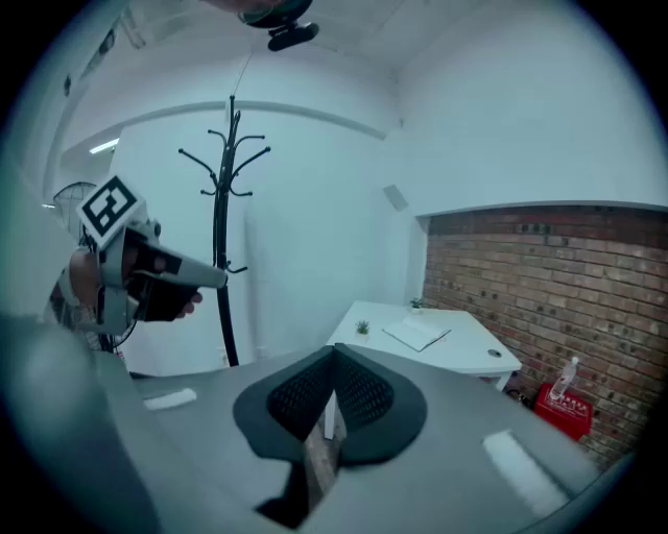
Operator: Check: the point at <422, 244> nearer than 200 cm to camera? Yes or no?
Robot: yes
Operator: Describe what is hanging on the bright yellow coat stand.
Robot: The coat stand is black rather than yellow, and nothing appears to be hanging on it.
Operator: Estimate the distance between the camera and the notebook at <418, 335>. Report lengths in centimeters.
Robot: 62.8 cm
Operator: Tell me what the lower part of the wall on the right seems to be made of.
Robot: It seems to be made of reddish-brown bricks.
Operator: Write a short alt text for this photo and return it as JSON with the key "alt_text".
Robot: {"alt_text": "Wide-angle view from a gripper in a room with pale walls, a coat stand, a desk and a section of brickwork"}
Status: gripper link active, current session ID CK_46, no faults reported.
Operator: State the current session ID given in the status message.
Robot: CK_46
